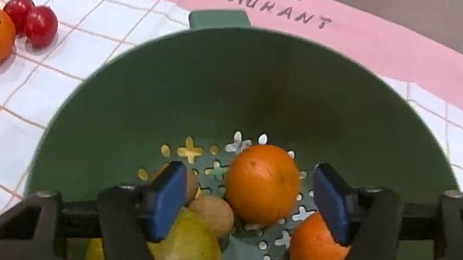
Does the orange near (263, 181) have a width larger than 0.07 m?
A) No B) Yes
A
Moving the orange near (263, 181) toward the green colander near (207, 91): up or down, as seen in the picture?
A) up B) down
A
